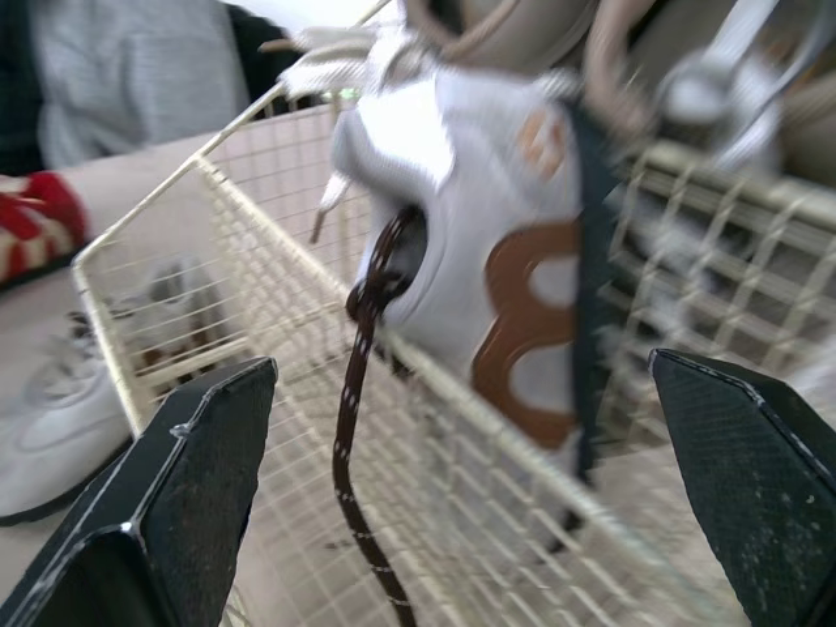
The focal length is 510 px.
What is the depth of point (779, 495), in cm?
6.6
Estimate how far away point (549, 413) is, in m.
0.13
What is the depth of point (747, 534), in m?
0.07
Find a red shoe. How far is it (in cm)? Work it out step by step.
Location: (42, 218)
Opposite edges: (43, 173), (43, 274)
Apparent span = 274 − 173 = 101 px
True span ≈ 7.8 cm
Depth = focal length × true span / apparent span = 510 × 7.8 / 101 = 39.4 cm
